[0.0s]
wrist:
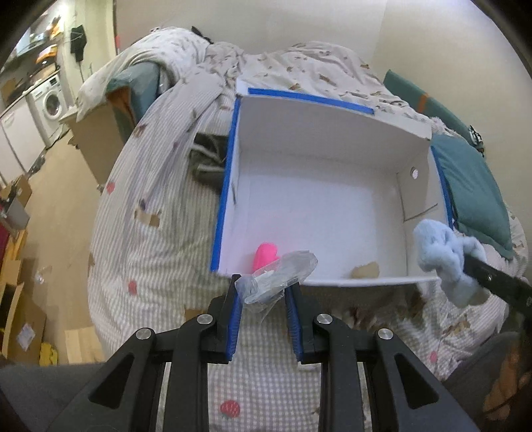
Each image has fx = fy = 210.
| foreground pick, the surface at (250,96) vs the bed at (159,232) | The surface at (250,96). |
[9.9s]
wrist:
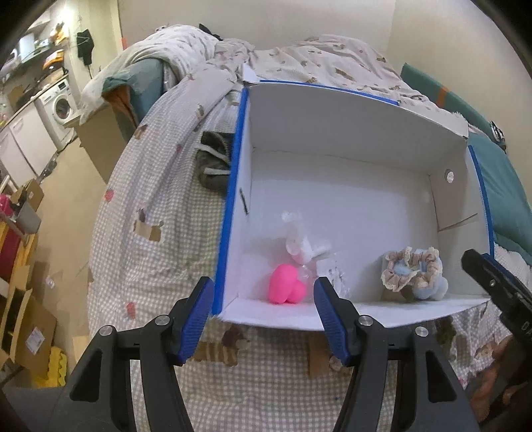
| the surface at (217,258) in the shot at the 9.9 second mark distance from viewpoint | 0.143 metres. |
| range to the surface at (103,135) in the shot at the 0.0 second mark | 0.514 metres. |
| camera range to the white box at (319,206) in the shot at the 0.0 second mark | 0.327 metres. |
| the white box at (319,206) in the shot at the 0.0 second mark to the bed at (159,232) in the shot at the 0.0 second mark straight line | 0.264 metres. |
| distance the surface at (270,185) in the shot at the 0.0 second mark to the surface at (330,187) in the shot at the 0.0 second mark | 0.104 metres. |
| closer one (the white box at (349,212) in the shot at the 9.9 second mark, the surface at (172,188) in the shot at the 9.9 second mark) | The white box at (349,212) in the shot at the 9.9 second mark. |
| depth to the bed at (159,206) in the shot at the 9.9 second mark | 0.295 metres. |
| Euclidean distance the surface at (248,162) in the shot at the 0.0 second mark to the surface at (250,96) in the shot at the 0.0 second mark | 0.126 metres. |
